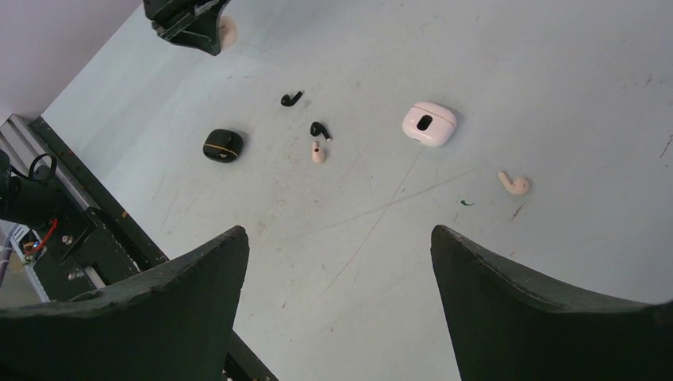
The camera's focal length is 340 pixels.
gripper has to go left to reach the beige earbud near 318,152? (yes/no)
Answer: Yes
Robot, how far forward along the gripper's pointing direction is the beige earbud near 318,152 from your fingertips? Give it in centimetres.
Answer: ~21.1 cm
